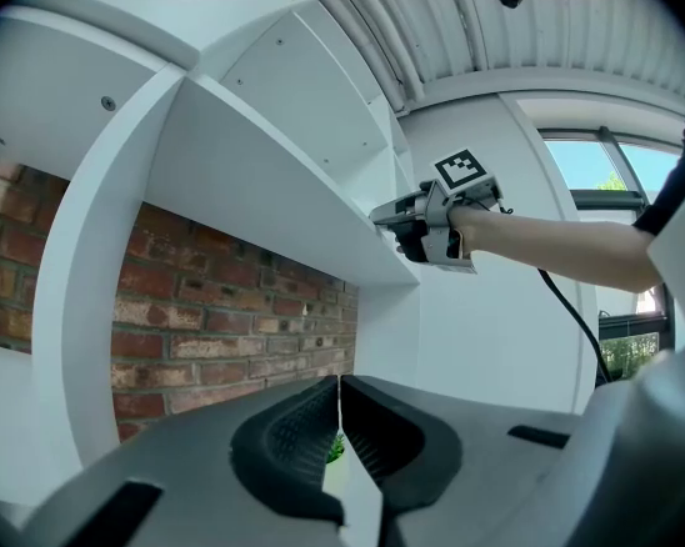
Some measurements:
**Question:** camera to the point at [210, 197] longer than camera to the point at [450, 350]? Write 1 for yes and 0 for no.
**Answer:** 0

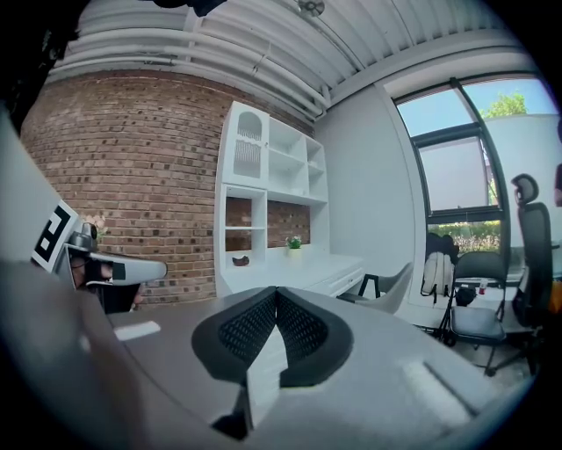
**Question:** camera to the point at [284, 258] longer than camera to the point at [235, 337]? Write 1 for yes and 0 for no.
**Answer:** 1

